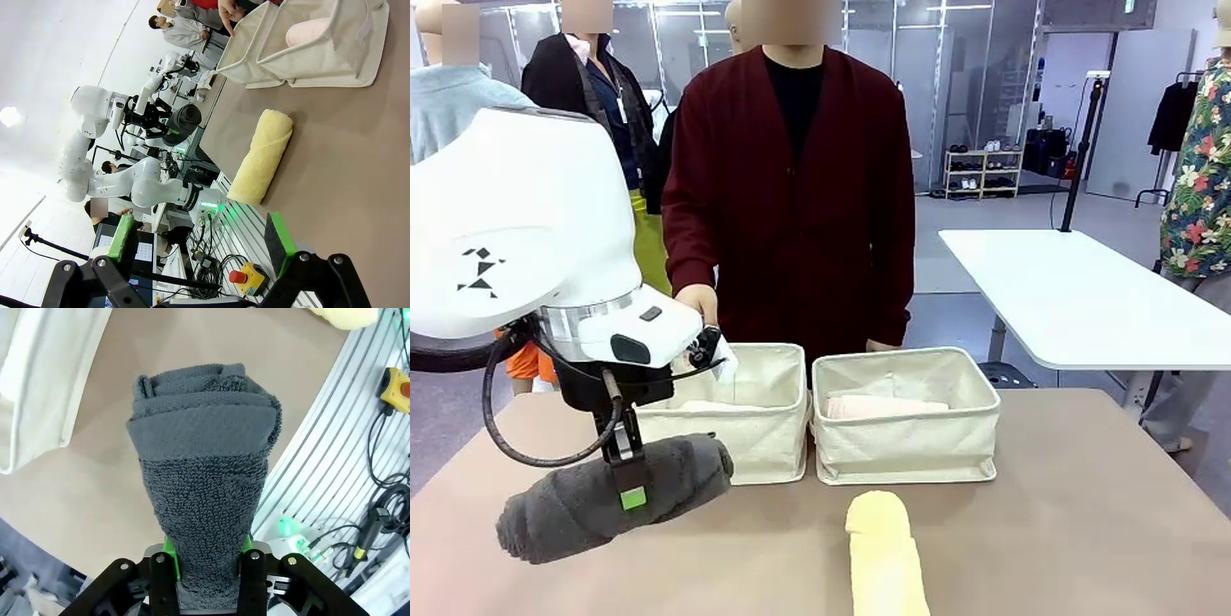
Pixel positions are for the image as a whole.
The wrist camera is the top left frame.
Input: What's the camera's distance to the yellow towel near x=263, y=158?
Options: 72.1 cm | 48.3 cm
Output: 48.3 cm
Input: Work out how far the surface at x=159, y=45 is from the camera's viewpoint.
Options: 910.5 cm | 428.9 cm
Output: 428.9 cm
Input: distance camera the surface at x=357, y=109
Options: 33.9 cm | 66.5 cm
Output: 33.9 cm
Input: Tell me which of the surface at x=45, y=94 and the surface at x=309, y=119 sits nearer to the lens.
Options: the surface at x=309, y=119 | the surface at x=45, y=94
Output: the surface at x=309, y=119
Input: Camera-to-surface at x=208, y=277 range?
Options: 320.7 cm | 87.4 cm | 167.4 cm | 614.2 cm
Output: 87.4 cm
